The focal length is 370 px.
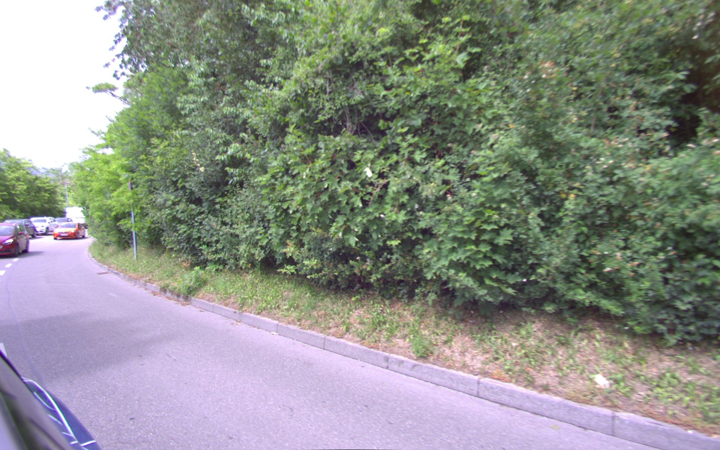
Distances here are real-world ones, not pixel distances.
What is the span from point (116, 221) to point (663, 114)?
1620cm

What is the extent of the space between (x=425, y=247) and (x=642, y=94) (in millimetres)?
2403

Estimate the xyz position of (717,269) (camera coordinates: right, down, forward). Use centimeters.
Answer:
(260, 31, 267)

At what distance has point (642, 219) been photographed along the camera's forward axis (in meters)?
3.19

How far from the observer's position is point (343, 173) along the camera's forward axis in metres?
4.77

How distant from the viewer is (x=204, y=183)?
26.9 ft

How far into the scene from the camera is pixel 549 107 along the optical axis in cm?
333

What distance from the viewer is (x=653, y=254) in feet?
9.74

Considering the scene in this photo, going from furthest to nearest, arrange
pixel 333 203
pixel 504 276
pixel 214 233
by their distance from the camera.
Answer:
pixel 214 233
pixel 333 203
pixel 504 276

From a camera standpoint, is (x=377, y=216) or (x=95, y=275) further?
(x=95, y=275)

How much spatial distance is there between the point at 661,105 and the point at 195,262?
334 inches

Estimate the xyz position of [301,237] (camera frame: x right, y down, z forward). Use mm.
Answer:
(-832, 209, 5916)

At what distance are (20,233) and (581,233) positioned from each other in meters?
25.3

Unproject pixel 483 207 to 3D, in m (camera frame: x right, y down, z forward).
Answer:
(1.22, -0.15, 3.54)

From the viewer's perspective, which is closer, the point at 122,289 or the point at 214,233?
the point at 214,233

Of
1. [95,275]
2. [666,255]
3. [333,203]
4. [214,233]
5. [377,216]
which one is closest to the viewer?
[666,255]

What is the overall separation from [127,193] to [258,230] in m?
8.36

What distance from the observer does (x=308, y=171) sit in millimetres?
5429

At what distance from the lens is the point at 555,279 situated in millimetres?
3378

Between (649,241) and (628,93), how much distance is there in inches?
49.3

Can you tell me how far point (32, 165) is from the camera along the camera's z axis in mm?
48755

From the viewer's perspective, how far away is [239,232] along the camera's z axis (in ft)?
23.9

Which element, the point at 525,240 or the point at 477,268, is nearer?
the point at 525,240
